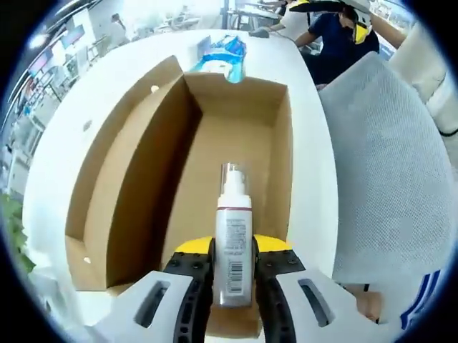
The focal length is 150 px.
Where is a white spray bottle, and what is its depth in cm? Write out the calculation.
Location: (235, 244)
Edge pixels: (215, 235), (253, 236)
Apparent size = √((253 − 215)² + (236 − 235)²) = 38 px
Actual size ≈ 2.7 cm
Distance = focal length × actual size / apparent size = 150 × 2.7 / 38 = 10.7 cm
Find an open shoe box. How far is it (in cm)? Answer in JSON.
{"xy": [237, 150], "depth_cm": 23.4}
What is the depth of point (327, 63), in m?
0.83
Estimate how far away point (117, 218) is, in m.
0.11
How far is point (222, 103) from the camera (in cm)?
22.7
